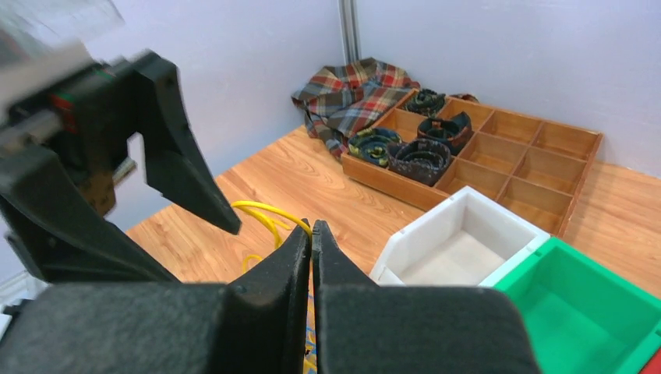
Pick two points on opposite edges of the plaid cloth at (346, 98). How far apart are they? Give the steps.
Physical span ≈ 25.7 cm
Opposite edges: (308, 133), (386, 63)
Apparent span = √((386 - 308)² + (133 - 63)²) = 105 px
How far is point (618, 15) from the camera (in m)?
0.46
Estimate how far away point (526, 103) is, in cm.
61.6
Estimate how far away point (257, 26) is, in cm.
68.1
